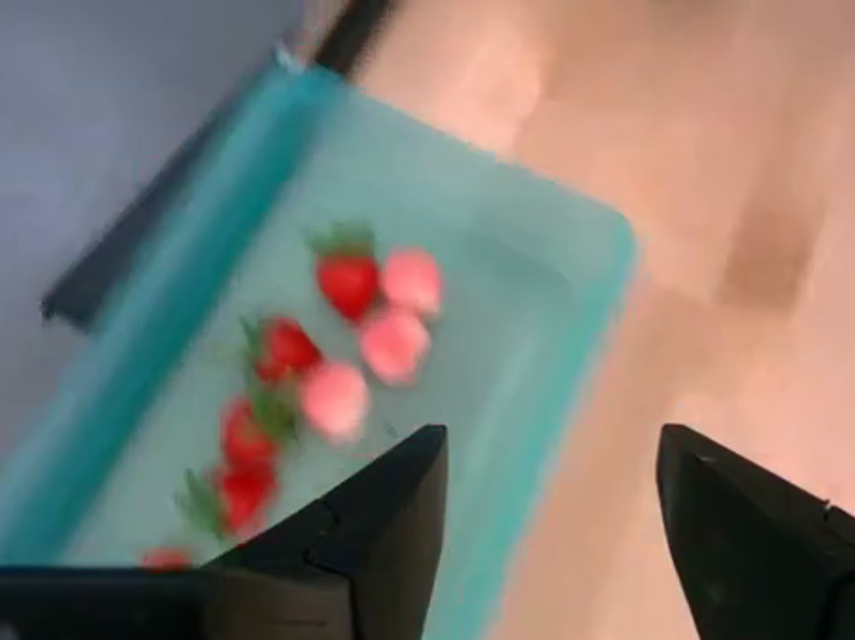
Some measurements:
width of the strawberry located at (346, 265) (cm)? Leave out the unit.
3.0
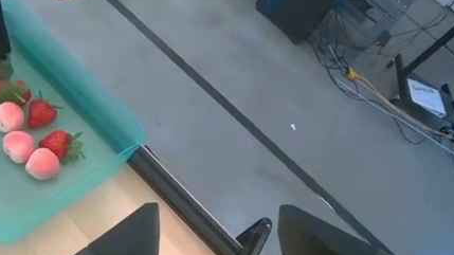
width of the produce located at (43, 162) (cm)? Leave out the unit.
3.2
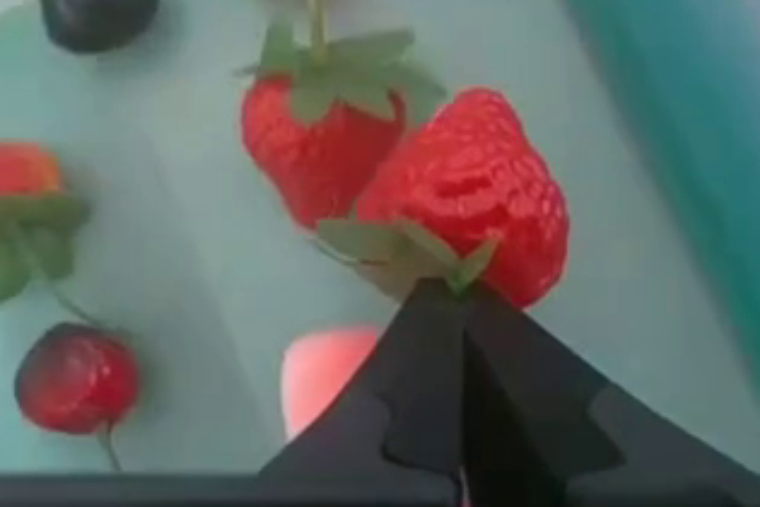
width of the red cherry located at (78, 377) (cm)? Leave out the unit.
2.4
